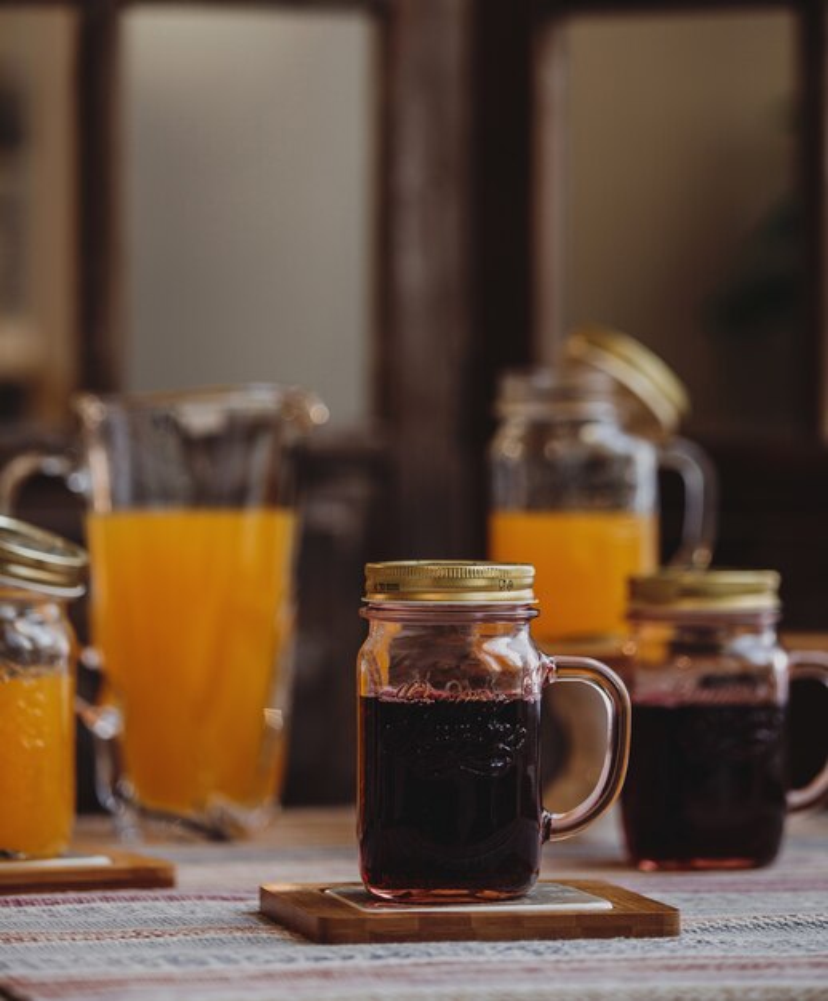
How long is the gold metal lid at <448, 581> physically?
About 0.07 metres.

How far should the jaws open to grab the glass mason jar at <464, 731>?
About 0.11 metres.

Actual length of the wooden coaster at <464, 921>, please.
About 0.16 metres.

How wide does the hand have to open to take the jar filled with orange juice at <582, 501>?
About 0.11 metres.

